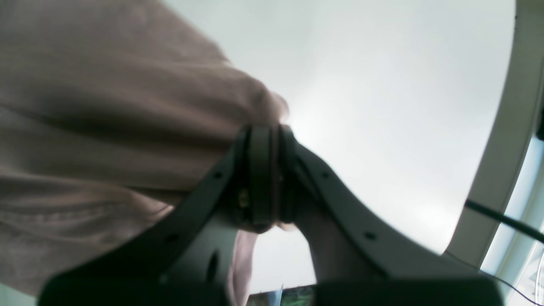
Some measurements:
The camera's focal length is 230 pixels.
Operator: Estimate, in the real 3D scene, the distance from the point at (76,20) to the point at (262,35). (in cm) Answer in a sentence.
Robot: Measured point to point, the point at (76,20) and the point at (262,35) are 11.6cm apart.
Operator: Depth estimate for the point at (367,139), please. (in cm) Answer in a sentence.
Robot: The depth of the point at (367,139) is 24.7cm.
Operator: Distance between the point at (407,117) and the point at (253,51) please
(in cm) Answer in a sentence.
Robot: The distance from the point at (407,117) to the point at (253,51) is 18.5cm.
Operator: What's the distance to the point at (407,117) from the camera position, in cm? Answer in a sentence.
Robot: The point at (407,117) sits 25.7cm from the camera.
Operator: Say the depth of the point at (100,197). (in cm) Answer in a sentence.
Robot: The point at (100,197) appears at a camera distance of 13.6cm.
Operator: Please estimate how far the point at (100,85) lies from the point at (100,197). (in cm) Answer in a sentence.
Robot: The distance separating the point at (100,85) and the point at (100,197) is roughly 6.4cm.
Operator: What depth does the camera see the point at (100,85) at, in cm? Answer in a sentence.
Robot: The image puts the point at (100,85) at a depth of 12.6cm.
